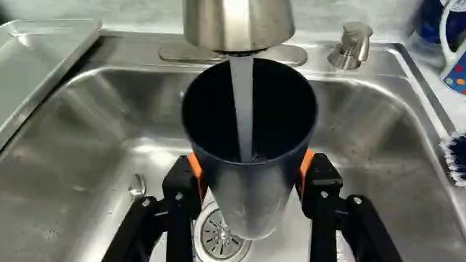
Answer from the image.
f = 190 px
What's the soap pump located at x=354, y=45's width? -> 1.8 in
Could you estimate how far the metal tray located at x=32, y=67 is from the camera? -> 12.8 in
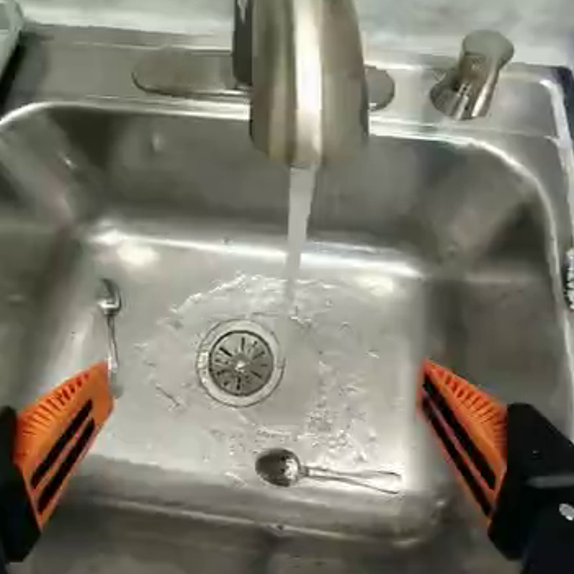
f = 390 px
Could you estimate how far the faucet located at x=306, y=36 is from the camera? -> 5.8 in
